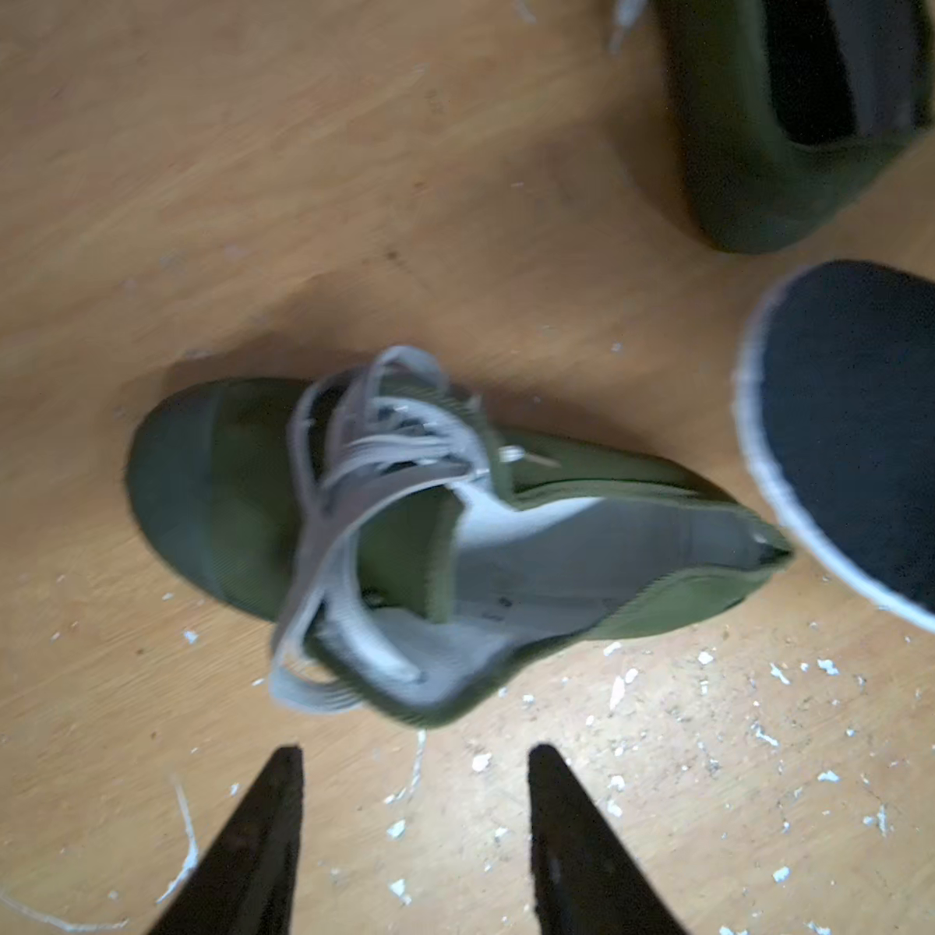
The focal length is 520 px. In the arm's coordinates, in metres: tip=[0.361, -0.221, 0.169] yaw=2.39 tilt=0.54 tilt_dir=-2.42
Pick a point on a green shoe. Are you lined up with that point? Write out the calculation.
Green shoe: pixel (435, 543)
Going straight down, the gripper lands at: (387, 658)
Offset right in the picture ≈ 0.015 m
Offset up in the picture ≈ 0.033 m
Picture right, in the arm's axes = (cos(yaw), sin(yaw)) = (cos(2.39), sin(2.39)) = (-0.731, 0.683)
Picture up, in the arm's axes = (-sin(yaw), cos(yaw)) = (-0.683, -0.731)
Move = offset right × picture right + offset up × picture up = 0.015 × (-0.731, 0.683) + 0.033 × (-0.683, -0.731) = (-0.034, -0.014) m
New position = tip + move = (0.361, -0.221) + (-0.034, -0.014) = (0.327, -0.235) m
Length of the move = √((-0.034)² + (-0.014)²) = 0.037 m
Lined up (within 0.02 m)? 0.037 ≥ 0.02, so no
